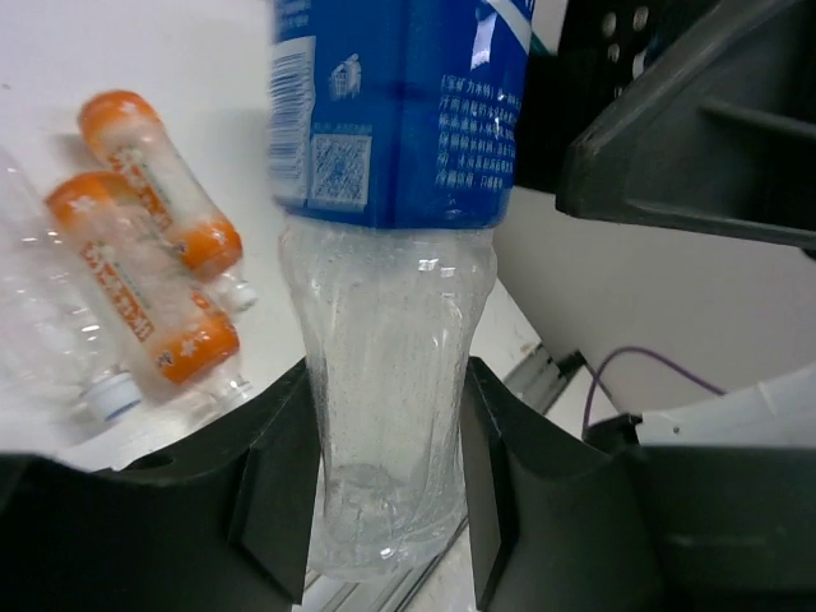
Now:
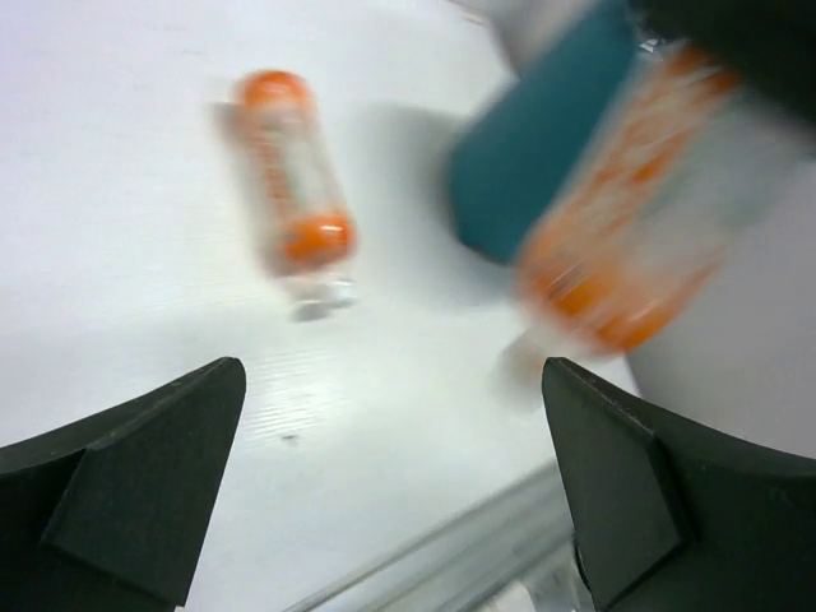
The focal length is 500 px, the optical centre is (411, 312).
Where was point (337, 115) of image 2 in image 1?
[193, 125]
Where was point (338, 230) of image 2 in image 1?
[229, 234]
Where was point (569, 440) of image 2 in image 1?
on the gripper
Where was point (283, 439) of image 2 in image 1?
hidden
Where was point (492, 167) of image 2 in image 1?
hidden
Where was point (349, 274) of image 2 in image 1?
[250, 277]
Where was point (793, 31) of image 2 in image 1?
moved
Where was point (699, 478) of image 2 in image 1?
on the gripper
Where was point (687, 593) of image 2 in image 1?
on the gripper
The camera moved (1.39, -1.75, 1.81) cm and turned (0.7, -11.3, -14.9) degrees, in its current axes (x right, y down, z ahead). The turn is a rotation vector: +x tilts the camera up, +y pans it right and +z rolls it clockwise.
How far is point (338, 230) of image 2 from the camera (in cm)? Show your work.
Same point in image 1: (229, 234)
Lens distortion: small
Without the rotation = (229, 234) rotated by (-0.7, 11.3, 14.9) degrees = (357, 214)
Disparity in x = 357 - 338 = 19 px
Pixels from centre = 357 - 411 = -54 px
Depth = (focal length × move right - pixels from centre × move ahead) / disparity = (500 × 1.39 - (-54) × 1.81) / 19 = (695 - (-97.74)) / 19 = 792.74 / 19 = 41.7 cm
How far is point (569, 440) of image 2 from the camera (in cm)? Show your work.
Same point in image 1: it moves with the camera, so can't triangulate
Depth ≈ 12.7 cm
